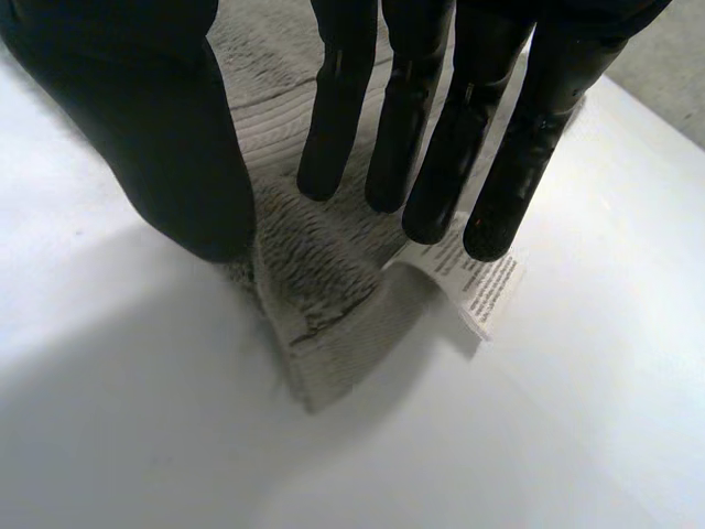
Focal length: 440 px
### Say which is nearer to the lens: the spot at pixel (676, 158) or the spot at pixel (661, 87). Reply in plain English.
The spot at pixel (676, 158) is closest.

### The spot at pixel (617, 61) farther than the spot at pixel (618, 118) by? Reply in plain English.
It's 7.7 cm deeper.

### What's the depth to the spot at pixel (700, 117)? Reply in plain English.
Looks like 50.6 cm.

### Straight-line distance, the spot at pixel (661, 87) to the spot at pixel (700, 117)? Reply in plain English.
Close to 5.5 cm.

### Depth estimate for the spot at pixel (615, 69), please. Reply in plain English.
Approximately 53.6 cm.

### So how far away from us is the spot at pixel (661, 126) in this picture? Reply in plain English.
Depth: 48.9 cm.

